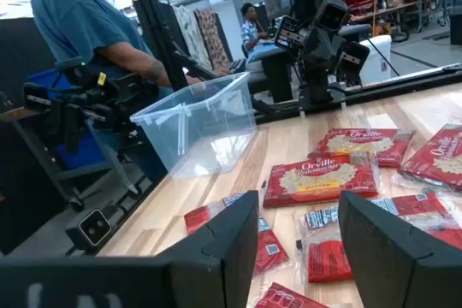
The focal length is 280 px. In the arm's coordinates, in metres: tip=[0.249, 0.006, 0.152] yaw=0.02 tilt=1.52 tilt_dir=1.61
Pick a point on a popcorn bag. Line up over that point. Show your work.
Popcorn bag: at (345, 141)
Where the gripper would land: below the picture
Offset right in the picture ≈ 0.087 m
Offset up in the picture ≈ 0.386 m
Picture right, in the arm's axes = (cos(yaw), sin(yaw)) = (cos(0.02), sin(0.02)) = (1.000, 0.020)
Picture up, in the arm's axes = (-sin(yaw), cos(yaw)) = (-0.020, 1.000)
Move = offset right × picture right + offset up × picture up = 0.087 × (1.000, 0.020) + 0.386 × (-0.020, 1.000) = (0.079, 0.388) m
Goal = tip + move = (0.249, 0.006) + (0.079, 0.388) = (0.328, 0.394) m
Length of the move = √(0.079² + 0.388²) = 0.396 m
Lined up before the move (within 0.02 m)? 0.396 ≥ 0.02, so no
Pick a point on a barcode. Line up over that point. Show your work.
Barcode: at (273, 249)
Where the gripper would land: below the picture
Offset right in the picture ≈ -0.052 m
Offset up in the picture ≈ 0.154 m
Picture right, in the arm's axes = (cos(yaw), sin(yaw)) = (cos(0.02), sin(0.02)) = (1.000, 0.020)
Picture up, in the arm's axes = (-sin(yaw), cos(yaw)) = (-0.020, 1.000)
Move = offset right × picture right + offset up × picture up = -0.052 × (1.000, 0.020) + 0.154 × (-0.020, 1.000) = (-0.055, 0.153) m
Goal = tip + move = (0.249, 0.006) + (-0.055, 0.153) = (0.194, 0.159) m
Length of the move = √((-0.055)² + 0.153²) = 0.163 m
Lined up before the move (within 0.02 m)? 0.163 ≥ 0.02, so no
